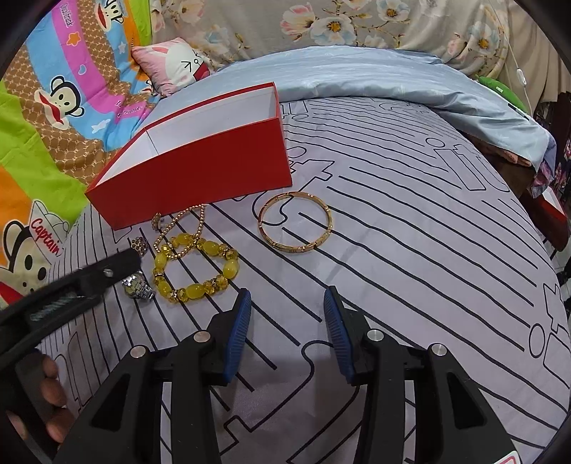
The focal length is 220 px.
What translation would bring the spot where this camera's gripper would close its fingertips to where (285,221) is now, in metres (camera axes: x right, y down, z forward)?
(-0.002, -0.051, 0.043)

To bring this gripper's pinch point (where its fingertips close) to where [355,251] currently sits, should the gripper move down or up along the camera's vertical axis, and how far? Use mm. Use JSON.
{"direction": "up", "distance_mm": 29}

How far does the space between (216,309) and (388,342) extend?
107mm

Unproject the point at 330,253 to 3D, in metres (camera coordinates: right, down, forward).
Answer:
(0.029, 0.009, 0.146)

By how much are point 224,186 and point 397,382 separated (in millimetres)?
189

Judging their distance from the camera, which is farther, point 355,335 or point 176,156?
point 176,156

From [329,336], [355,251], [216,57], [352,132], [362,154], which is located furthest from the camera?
[216,57]

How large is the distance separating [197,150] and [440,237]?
197 mm

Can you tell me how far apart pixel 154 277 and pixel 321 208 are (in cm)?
14.6

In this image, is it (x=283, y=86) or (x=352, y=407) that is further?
(x=283, y=86)

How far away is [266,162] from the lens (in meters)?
0.174

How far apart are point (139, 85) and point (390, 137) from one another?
976mm

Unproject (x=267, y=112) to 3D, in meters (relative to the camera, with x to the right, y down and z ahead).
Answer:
(-0.029, -0.195, 0.297)

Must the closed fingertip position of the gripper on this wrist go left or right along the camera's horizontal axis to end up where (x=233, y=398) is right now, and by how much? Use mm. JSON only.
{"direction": "left", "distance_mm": 31}

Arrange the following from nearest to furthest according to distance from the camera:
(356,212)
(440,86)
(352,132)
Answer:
1. (356,212)
2. (352,132)
3. (440,86)

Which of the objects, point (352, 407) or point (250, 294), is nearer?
point (352, 407)

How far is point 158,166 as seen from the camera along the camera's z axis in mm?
161

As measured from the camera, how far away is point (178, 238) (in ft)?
0.577

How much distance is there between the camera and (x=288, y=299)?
131 mm

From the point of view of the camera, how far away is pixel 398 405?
43 mm

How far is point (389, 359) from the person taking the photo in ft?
0.201

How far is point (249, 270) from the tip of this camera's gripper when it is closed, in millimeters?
37

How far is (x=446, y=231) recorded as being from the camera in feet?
0.440

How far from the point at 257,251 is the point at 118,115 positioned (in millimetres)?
714

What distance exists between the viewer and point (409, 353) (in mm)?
68

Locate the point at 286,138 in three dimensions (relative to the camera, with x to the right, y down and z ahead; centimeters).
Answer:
(-0.1, -13.1, 26.3)

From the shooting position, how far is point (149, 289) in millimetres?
145
